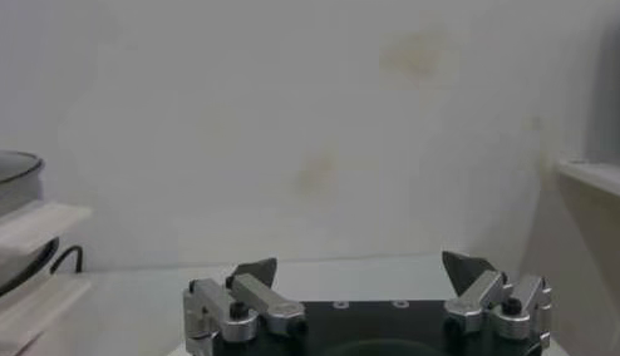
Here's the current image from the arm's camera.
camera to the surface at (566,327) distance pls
75.4 centimeters
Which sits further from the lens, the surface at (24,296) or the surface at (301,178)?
the surface at (301,178)
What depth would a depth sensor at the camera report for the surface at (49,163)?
62.2 centimeters
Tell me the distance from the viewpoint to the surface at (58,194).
63.3 centimeters
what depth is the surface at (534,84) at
63.9 centimeters
